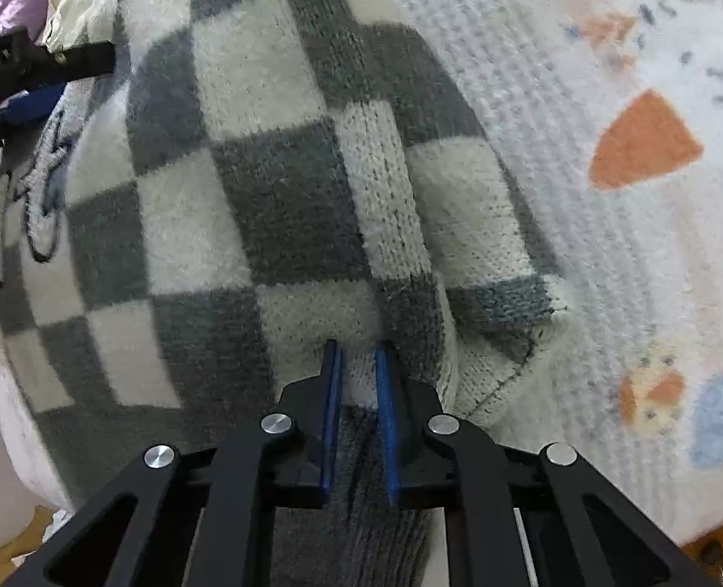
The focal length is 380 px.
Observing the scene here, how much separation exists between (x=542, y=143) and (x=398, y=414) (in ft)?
0.381

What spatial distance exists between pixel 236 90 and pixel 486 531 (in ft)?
0.474

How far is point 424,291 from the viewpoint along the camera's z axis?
11.0 cm

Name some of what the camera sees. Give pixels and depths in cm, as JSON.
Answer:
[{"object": "sweater", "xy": [259, 151], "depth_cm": 11.6}, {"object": "cartoon-print bedsheet", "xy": [665, 133], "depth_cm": 10.8}]

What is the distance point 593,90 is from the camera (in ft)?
0.390

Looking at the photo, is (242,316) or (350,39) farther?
(242,316)

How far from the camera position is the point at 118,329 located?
0.147m

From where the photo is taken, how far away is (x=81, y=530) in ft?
0.157

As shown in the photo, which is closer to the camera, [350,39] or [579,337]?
[350,39]

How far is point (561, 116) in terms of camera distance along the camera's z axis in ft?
0.414

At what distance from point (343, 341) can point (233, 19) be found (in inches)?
4.92

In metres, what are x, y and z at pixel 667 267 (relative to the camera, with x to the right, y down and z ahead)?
(0.123, -0.007, 0.116)

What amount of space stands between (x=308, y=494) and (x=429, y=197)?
9.1 cm

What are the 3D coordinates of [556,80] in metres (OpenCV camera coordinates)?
(0.082, -0.086, 0.125)

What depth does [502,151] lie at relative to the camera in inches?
5.40

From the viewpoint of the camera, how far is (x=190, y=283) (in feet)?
0.429

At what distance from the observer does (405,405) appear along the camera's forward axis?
0.303ft
